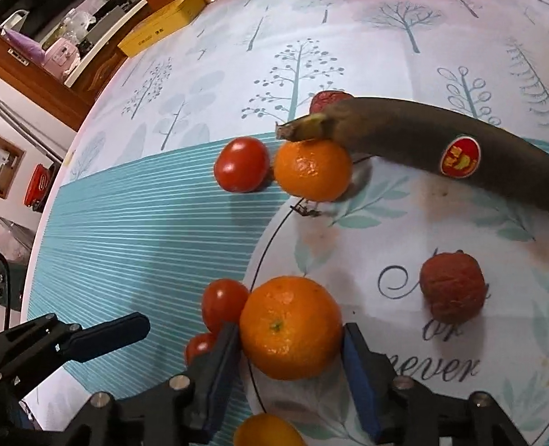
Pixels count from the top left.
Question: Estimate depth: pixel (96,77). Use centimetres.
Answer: 102.4 cm from the camera.

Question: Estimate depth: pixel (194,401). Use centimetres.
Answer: 6.7 cm from the camera.

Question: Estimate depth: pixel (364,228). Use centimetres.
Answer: 13.7 cm from the camera.

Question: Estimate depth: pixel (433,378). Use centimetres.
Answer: 9.5 cm from the camera.

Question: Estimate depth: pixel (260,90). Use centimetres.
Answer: 21.5 cm from the camera.

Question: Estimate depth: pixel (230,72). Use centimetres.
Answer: 24.8 cm from the camera.

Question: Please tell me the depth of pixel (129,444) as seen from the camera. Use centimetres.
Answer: Depth: 5.5 cm.

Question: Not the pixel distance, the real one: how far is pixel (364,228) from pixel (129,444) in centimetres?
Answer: Straight line: 13.9 cm.

